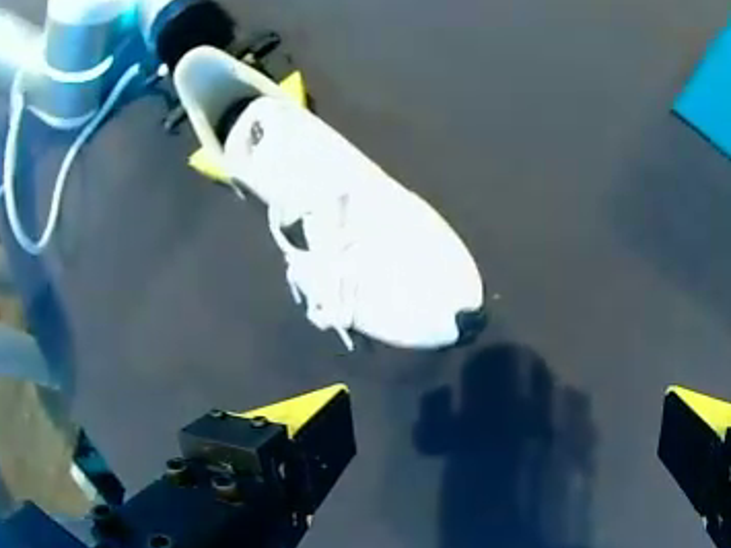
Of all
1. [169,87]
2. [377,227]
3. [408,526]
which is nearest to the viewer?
[377,227]

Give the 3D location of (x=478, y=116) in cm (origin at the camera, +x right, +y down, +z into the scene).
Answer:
(9.4, -13.7, 34.9)

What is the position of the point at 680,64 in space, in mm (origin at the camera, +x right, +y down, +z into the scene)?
(303, -214, 311)

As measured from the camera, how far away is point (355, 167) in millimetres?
277

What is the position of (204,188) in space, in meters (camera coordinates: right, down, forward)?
(-0.162, -0.077, 0.400)

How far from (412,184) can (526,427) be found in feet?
0.71

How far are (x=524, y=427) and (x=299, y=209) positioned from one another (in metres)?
0.23

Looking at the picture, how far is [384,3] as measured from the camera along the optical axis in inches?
15.47

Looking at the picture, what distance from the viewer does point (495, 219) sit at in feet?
1.09

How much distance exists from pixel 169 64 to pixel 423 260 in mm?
288

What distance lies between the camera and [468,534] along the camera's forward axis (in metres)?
0.30

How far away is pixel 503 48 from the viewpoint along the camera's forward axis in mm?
355

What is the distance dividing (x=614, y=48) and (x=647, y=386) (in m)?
0.33

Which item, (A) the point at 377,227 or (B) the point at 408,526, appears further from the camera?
(B) the point at 408,526

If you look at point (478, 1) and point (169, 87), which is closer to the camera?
point (478, 1)

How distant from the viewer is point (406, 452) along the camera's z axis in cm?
32.2

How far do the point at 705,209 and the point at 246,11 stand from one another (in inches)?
21.09

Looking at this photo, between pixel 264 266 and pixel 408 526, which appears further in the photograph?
pixel 264 266

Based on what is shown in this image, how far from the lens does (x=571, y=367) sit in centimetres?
30.2

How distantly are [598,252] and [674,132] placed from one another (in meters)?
0.14

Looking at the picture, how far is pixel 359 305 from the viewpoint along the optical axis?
28.3 centimetres

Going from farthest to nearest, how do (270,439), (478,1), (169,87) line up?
(169,87), (478,1), (270,439)

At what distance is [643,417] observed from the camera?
0.921 ft
